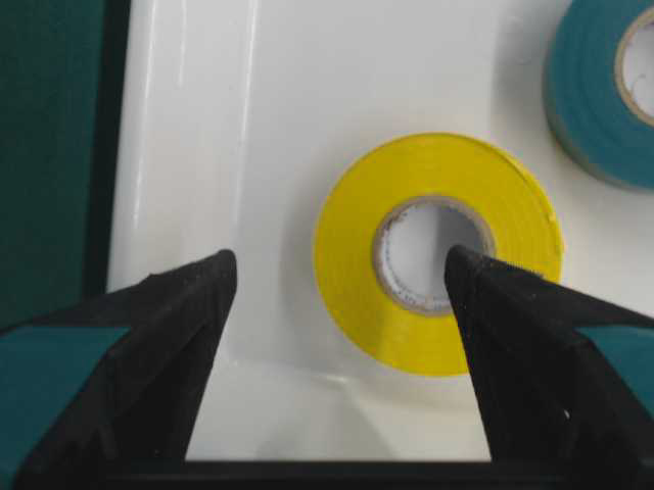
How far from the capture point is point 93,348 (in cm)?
8.4

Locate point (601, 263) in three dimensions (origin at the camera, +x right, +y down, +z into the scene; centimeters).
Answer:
(8.7, 0.7, 20.0)

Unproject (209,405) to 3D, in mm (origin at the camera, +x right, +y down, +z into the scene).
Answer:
(-37, 58, 227)

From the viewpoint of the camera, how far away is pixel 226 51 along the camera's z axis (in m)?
0.215

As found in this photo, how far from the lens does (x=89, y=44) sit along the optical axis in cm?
23.5

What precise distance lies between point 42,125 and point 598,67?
0.190 metres

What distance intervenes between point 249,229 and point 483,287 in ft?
0.374

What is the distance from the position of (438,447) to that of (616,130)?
0.112 m

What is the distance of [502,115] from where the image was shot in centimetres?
20.5

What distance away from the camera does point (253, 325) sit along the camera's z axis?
0.226 meters

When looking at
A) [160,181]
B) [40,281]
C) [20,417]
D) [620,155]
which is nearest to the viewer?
[20,417]

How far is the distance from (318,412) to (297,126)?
97mm

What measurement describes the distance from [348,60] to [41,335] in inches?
6.05

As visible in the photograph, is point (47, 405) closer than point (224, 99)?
Yes

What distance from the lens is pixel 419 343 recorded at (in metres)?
0.196

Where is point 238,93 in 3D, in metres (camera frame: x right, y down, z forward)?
(-0.027, -0.050, 0.222)

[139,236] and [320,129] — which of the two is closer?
[139,236]

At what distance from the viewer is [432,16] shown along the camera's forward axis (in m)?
0.209

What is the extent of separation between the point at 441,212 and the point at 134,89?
10.2 cm

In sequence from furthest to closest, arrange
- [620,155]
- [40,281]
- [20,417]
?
[40,281]
[620,155]
[20,417]

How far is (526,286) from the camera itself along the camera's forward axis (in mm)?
117

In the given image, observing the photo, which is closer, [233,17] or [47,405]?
[47,405]

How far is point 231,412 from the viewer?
225 millimetres
